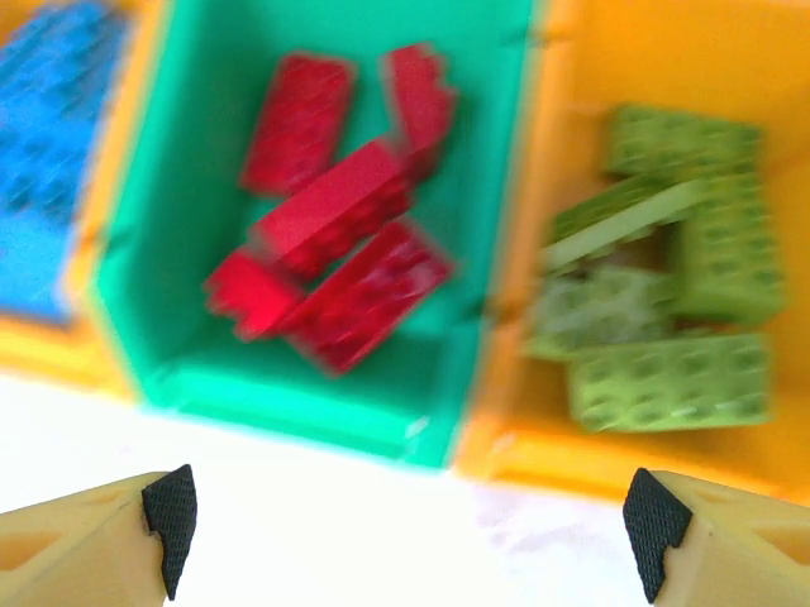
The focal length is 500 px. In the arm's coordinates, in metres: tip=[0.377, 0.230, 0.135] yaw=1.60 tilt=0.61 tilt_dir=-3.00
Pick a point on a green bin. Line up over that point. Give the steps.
Green bin: at (304, 404)
Where the gripper would land: (424, 447)
Gap right in the image ≈ -0.043 m
Gap up in the image ≈ 0.014 m
Image right, in the arm's axes = (cos(yaw), sin(yaw)) = (cos(1.60), sin(1.60)) = (-0.029, 1.000)
Image up, in the arm's axes = (-sin(yaw), cos(yaw)) = (-1.000, -0.029)
Move = gap right × image right + gap up × image up = -0.043 × (-0.029, 1.000) + 0.014 × (-1.000, -0.029) = (-0.013, -0.043) m
New position = tip + move = (0.377, 0.230) + (-0.013, -0.043) = (0.364, 0.187) m
Length of the move = √((-0.013)² + (-0.043)²) = 0.045 m
Lined up to begin with (within 0.02 m)? 0.045 ≥ 0.02, so no
